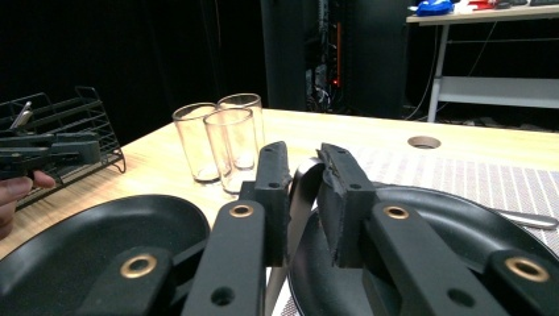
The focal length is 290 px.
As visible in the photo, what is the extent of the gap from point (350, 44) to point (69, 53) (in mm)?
1592

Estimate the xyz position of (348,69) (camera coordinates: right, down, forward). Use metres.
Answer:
(0.499, -0.635, 2.039)

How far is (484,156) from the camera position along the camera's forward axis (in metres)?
0.407

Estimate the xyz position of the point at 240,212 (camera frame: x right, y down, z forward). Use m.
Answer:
(-0.010, 0.014, 0.072)

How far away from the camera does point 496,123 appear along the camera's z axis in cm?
182.0

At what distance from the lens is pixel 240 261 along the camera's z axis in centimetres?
5.4

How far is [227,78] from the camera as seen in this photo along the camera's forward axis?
5.322 ft

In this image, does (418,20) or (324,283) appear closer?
(324,283)

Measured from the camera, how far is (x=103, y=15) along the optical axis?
46.43 inches

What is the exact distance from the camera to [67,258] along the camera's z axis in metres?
0.297

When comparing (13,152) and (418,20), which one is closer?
(13,152)

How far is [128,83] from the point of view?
1.308 m

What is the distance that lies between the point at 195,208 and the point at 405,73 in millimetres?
1509

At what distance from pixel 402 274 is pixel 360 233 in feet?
0.081

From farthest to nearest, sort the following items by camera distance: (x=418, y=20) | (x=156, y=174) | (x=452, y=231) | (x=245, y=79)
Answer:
(x=245, y=79) → (x=418, y=20) → (x=156, y=174) → (x=452, y=231)

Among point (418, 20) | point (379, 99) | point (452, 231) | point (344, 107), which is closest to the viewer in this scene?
point (452, 231)

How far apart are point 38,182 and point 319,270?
315 mm

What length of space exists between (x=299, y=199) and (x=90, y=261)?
0.289m

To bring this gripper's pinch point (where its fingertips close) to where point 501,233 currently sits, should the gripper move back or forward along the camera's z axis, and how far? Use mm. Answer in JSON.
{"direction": "forward", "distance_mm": 141}

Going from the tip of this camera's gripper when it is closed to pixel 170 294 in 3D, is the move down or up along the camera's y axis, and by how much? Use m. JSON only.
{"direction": "down", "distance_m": 0.021}

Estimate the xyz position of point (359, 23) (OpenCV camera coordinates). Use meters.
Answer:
(0.510, -0.856, 1.805)

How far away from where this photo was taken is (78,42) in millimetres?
1131

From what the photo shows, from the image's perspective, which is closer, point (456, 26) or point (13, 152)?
point (13, 152)

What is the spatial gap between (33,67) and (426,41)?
1.994m

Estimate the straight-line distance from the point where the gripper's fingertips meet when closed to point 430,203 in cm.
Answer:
24.4

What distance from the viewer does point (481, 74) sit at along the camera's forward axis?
1674mm

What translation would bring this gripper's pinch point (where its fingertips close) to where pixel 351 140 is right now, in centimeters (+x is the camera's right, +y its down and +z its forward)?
(11.8, -3.8, 38.7)
